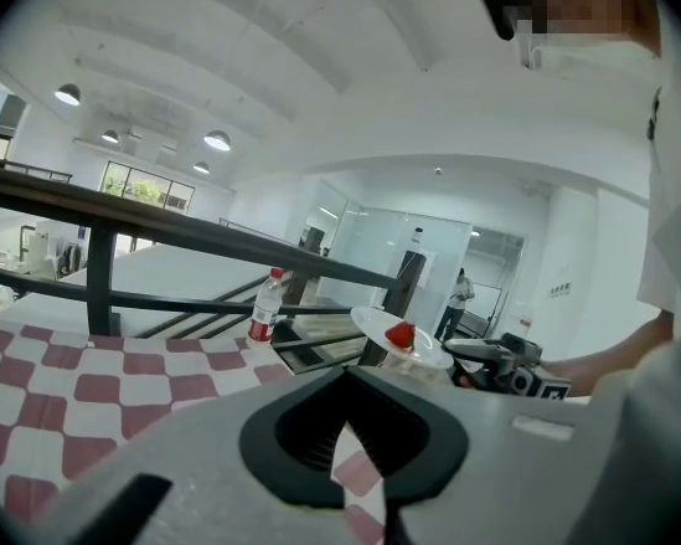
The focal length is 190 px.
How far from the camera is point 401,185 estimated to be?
4.012 metres

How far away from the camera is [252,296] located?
214.1cm

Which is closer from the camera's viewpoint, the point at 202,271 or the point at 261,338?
the point at 261,338

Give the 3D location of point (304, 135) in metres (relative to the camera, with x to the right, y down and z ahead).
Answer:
(-0.651, -2.490, 2.980)

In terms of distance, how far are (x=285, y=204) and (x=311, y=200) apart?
51.4cm

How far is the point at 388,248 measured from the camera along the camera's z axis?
4027 mm

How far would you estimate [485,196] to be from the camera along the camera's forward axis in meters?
2.870

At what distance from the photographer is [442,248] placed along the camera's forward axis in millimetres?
3340

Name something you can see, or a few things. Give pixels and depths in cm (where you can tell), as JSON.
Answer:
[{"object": "tablecloth", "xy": [50, 390]}, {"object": "plate", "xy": [376, 327], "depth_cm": 24.0}]

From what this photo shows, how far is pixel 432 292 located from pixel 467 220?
4.981 feet

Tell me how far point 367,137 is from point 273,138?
9.862 feet

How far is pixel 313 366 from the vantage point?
1.008 m

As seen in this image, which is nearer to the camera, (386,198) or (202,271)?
(202,271)

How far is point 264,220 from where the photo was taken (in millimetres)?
3836

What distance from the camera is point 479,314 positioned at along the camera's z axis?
455.4cm

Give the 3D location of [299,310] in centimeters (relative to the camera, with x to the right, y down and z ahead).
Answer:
(-17.3, 16.2, 77.2)

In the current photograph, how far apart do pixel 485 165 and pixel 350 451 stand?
2.087 metres

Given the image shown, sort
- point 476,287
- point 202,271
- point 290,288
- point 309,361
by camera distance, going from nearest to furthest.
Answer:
point 202,271 → point 309,361 → point 290,288 → point 476,287
